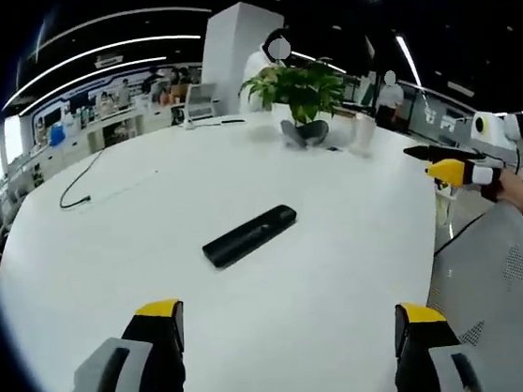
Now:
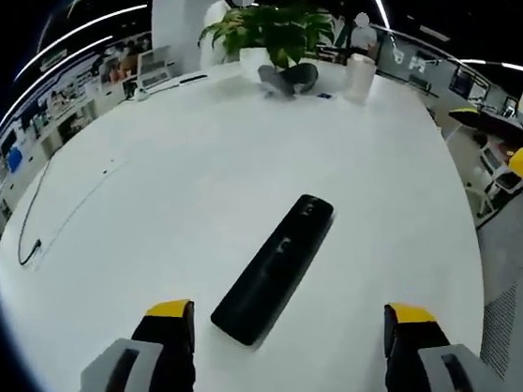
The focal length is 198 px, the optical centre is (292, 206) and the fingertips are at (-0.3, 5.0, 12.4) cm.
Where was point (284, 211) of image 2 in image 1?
[266, 209]
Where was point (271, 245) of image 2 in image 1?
[251, 227]
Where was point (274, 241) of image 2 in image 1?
[255, 224]
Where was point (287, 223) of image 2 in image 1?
[266, 217]
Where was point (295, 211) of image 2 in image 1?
[274, 213]
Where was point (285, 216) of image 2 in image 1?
[266, 212]
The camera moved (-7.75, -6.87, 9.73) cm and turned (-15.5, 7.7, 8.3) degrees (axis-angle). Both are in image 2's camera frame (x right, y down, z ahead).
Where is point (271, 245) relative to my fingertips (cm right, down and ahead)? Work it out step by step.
Match in image 1: (251, 227)
Lens distortion: small
With the camera's turn undone = (251, 227) rotated by (15.5, -7.7, -8.3) degrees = (222, 181)
Shift in y = 181 − 245 = -64 px
Pixels from centre = 181 − 206 = -25 px
Depth = (focal length × move down − pixels from centre × move ahead) / shift = (198 × (-6.87) − (-25) × 9.73) / (-64) = (-1360.26 − (-243.25)) / (-64) = -1117.01 / (-64) = 17.5 cm
Right of the camera = (x − centre x) × depth / focal length = (271 − 292) × 17.5 / 198 = -1.9 cm
Down from the camera = (y − centre y) × depth / focal length = (245 − 206) × 17.5 / 198 = 3.4 cm
From the fingertips = (right, down, depth) − fingertips = (-1.9, 3.4, 17.5) − (-0.3, 5.0, 12.4) = (-1.6, -1.6, 5.1) cm
If I closed now, would that point be between the fingertips? no
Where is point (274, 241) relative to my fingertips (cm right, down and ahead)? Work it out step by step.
Match in image 1: (255, 224)
Lens distortion: small
With the camera's turn undone = (255, 224) rotated by (15.5, -7.7, -8.3) degrees = (225, 177)
Shift in y = 177 − 241 = -64 px
Pixels from centre = 177 − 206 = -29 px
Depth = (focal length × move down − pixels from centre × move ahead) / shift = (198 × (-6.87) − (-29) × 9.73) / (-64) = (-1360.26 − (-282.17)) / (-64) = -1078.09 / (-64) = 16.8 cm
Right of the camera = (x − centre x) × depth / focal length = (274 − 292) × 16.8 / 198 = -1.5 cm
Down from the camera = (y − centre y) × depth / focal length = (241 − 206) × 16.8 / 198 = 3.0 cm
From the fingertips = (right, down, depth) − fingertips = (-1.5, 3.0, 16.8) − (-0.3, 5.0, 12.4) = (-1.2, -2.0, 4.4) cm
If I closed now, would that point be between the fingertips? no
